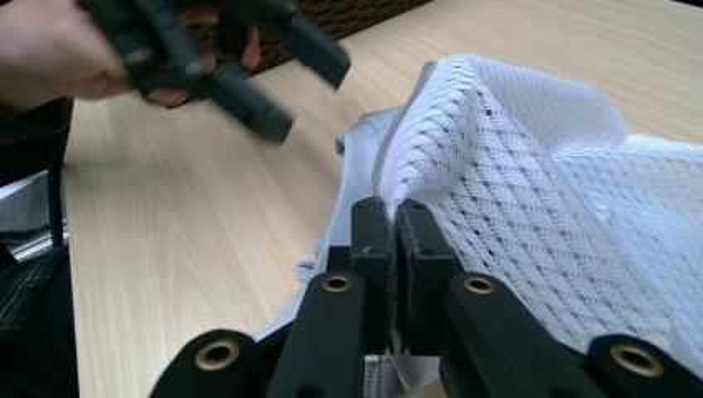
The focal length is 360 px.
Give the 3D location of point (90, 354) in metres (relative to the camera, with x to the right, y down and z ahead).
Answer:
(-0.154, 0.092, 0.211)

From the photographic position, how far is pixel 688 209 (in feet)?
0.654

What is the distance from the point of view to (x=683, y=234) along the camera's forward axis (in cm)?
19.3

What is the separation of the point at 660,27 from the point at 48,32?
48.7 centimetres

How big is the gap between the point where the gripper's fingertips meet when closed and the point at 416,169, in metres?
0.031

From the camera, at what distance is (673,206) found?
0.203 metres

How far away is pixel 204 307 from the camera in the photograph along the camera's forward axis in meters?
0.220

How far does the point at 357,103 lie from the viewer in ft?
1.090

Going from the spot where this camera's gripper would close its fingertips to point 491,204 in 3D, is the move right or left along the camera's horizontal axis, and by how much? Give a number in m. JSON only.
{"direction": "right", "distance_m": 0.053}

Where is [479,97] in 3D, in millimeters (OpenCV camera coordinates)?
(55, -43, 153)

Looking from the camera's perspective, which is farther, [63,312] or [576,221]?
[63,312]

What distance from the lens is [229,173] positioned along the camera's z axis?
29.6 cm

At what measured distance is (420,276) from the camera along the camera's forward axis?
7.4 centimetres

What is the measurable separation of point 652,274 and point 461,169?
12.1 centimetres

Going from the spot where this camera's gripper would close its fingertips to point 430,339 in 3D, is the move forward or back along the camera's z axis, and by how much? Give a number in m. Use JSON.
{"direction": "back", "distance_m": 0.036}

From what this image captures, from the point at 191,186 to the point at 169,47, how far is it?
156mm

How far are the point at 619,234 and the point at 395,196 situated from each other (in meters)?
0.153

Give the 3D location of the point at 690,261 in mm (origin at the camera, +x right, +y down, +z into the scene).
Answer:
(173, 32, 183)

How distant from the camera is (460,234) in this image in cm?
15.8

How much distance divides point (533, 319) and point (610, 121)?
0.749 feet

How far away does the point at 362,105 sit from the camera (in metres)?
0.330

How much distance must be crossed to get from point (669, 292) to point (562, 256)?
0.071 meters

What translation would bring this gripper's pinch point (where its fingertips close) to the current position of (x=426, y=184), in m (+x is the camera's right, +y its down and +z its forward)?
(0.021, -0.012, 0.030)

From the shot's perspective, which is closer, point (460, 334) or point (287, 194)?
point (460, 334)

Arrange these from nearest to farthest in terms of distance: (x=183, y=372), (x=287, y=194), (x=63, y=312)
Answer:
(x=183, y=372) < (x=287, y=194) < (x=63, y=312)

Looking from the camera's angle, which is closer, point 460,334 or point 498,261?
point 460,334

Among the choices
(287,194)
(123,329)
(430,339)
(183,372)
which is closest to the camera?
(183,372)
